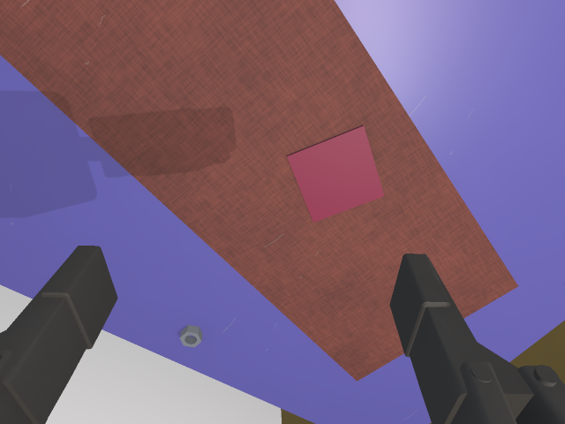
**Depth estimate for the nut near (191, 339), please. Give it in centimetres.**
37.5

**In this picture, how far from the camera is the tile near (336, 174)? Give it in centimetres.**
30.5

**Along the viewing direction, how far away is the spot at pixel (283, 365)? Give it in centimetres.**
40.5

**How far back from the lens is the spot at pixel (30, 196)? Give it in centimetres.**
30.2

**Which of these is closer to the viewer: the spot at pixel (81, 210) or the spot at pixel (250, 340)?**
spot at pixel (81, 210)

**Could you figure out which of the spot at pixel (182, 268) and the spot at pixel (348, 405) is farther away?**
spot at pixel (348, 405)

